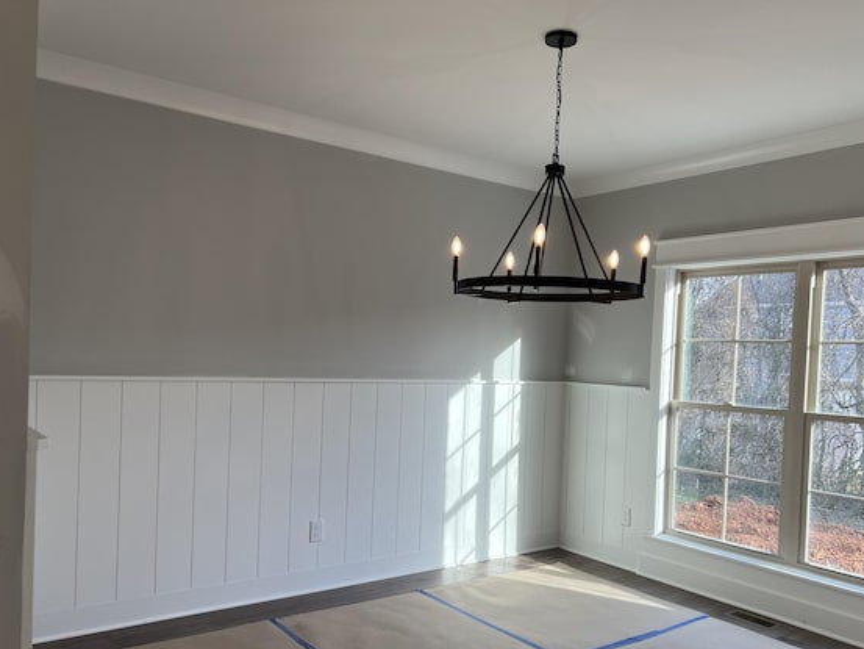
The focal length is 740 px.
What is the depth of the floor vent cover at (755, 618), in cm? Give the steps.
Edges: (727, 611), (776, 626)
Real size ≈ 27.5 cm
Apparent size = sqrt((776 - 727)^2 + (626 - 611)^2) = 51 px
Depth = focal length * real size / apparent size = 740 * 27.5 / 51 = 399.0 cm
